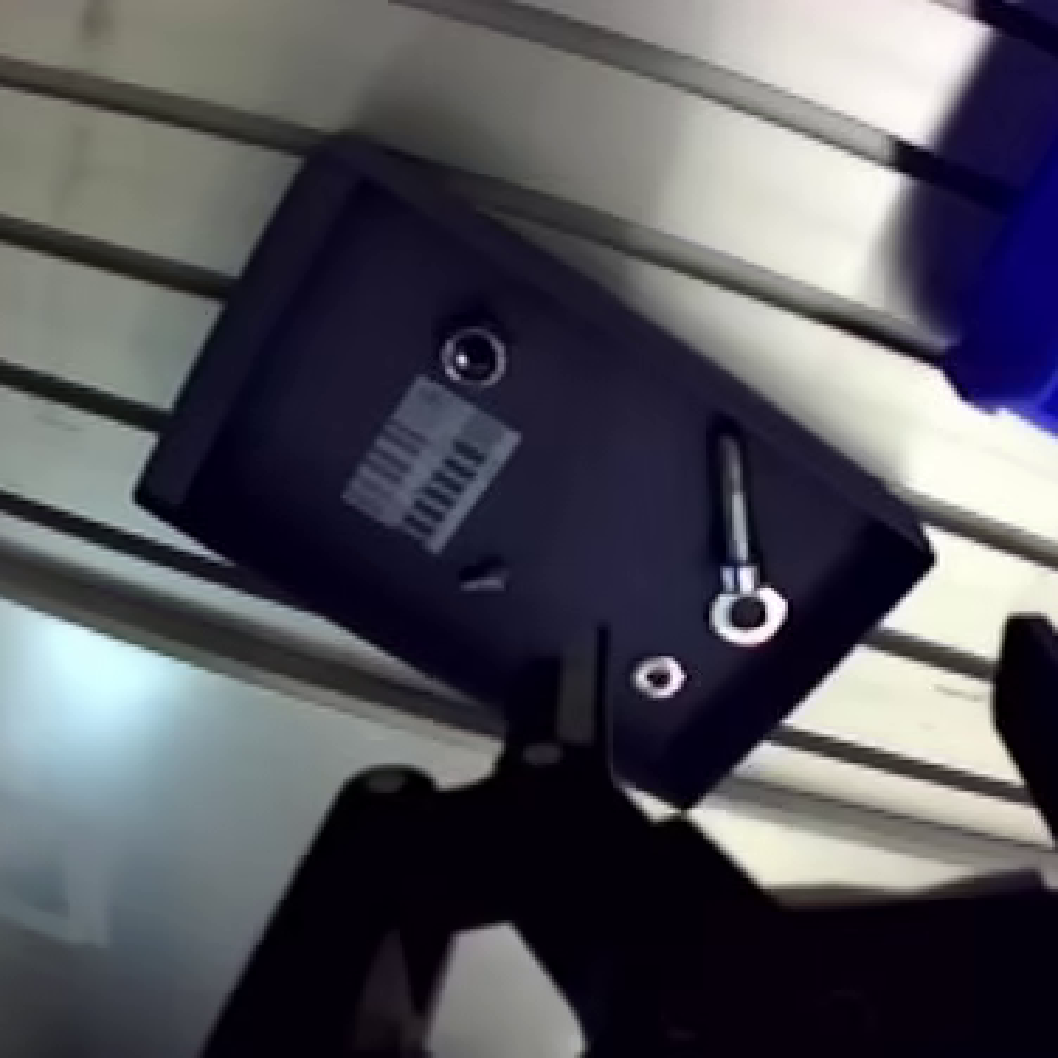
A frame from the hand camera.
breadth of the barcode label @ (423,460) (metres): 0.04
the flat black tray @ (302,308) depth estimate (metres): 0.30
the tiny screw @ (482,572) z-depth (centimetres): 34
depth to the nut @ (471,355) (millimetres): 301
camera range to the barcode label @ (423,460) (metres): 0.32
